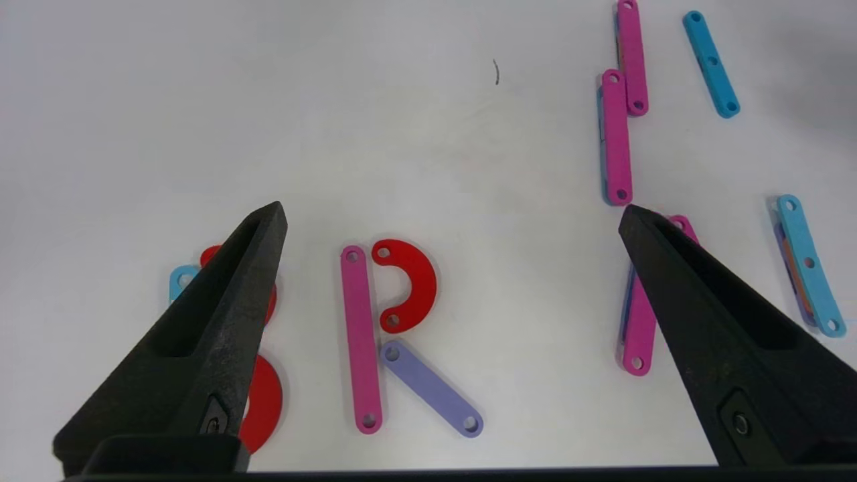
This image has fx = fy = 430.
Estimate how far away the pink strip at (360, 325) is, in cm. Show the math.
Physical size: about 13.1 cm
Opposite edges: (352, 245), (371, 434)
Size in pixels = sqrt((371 - 352)^2 + (434 - 245)^2) = 190 px
Distance = focal length * physical size / size in pixels = 430 * 13.1 / 190 = 29.6 cm
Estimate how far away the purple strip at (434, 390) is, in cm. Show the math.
Physical size: about 8.9 cm
Opposite edges: (384, 344), (480, 433)
Size in pixels = sqrt((480 - 384)^2 + (433 - 344)^2) = 131 px
Distance = focal length * physical size / size in pixels = 430 * 8.9 / 131 = 29.2 cm
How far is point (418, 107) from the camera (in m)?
0.370
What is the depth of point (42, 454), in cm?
26.7
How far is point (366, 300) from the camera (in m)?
0.310
